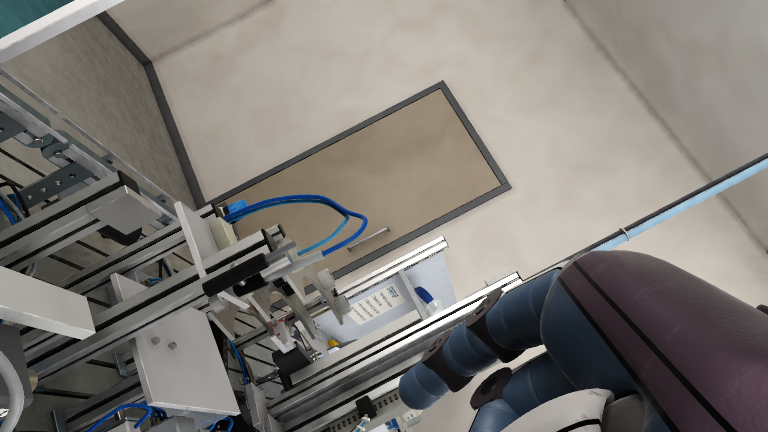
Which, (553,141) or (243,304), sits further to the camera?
(553,141)

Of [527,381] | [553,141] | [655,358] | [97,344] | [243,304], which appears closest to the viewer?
[655,358]

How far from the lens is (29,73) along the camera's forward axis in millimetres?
2932

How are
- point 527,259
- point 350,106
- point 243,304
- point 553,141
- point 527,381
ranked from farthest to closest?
1. point 350,106
2. point 553,141
3. point 527,259
4. point 243,304
5. point 527,381

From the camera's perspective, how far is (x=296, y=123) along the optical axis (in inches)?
182.85

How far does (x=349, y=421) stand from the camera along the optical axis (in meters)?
1.038

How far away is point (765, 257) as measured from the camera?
12.128ft

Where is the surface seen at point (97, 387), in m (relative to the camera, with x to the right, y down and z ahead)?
(-0.357, 0.214, 0.752)

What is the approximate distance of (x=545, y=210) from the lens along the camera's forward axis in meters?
4.048

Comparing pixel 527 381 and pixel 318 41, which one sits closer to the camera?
pixel 527 381

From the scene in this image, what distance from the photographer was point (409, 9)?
4.838 m

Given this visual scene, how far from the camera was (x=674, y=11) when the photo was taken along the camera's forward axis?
3.401 metres

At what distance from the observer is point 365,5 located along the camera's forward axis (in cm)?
493.1

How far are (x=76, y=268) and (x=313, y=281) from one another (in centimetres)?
41.1

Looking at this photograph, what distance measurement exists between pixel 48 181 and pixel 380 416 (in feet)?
2.055

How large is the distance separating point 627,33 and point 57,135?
157.67 inches

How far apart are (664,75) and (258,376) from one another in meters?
3.460

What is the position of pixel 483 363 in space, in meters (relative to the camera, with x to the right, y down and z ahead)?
(0.025, 0.037, 0.153)

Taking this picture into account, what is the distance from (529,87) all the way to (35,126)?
4087 mm

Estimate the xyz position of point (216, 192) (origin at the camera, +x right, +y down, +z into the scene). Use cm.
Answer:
(-126.5, -17.7, 455.2)

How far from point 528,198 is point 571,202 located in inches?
11.08

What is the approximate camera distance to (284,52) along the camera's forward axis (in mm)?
4907

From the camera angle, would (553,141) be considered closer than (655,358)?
No
